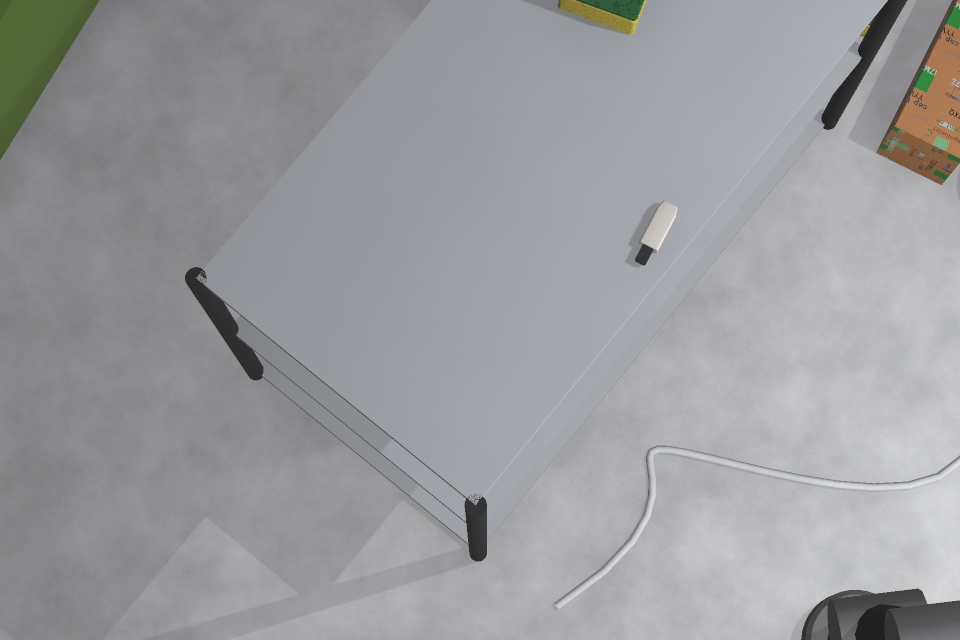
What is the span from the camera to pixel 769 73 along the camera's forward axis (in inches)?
63.59

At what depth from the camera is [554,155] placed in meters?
1.606

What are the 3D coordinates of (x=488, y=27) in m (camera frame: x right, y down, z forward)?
(0.006, -0.201, 1.621)

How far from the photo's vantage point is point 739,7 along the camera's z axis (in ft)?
5.326

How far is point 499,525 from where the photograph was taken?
6.470 ft

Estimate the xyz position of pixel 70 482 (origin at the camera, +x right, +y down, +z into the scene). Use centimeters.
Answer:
(-34.6, 13.7, 199.0)

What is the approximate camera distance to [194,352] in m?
2.009

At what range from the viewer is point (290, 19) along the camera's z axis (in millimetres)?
2060

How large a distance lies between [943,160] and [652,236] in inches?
18.70

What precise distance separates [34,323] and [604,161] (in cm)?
62.9

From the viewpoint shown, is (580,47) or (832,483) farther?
(832,483)

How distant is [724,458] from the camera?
198.6 centimetres

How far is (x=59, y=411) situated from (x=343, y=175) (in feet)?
1.667

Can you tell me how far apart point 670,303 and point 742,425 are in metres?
0.120

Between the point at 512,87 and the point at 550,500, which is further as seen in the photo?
the point at 550,500

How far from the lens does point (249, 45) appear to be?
205.6 centimetres

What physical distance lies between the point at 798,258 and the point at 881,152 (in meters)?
0.117

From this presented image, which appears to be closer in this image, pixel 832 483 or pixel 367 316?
pixel 367 316

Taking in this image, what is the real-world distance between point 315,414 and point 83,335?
0.212 meters

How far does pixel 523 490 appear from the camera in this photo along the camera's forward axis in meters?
1.977

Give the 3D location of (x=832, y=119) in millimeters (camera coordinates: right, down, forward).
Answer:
(300, -171, 2007)
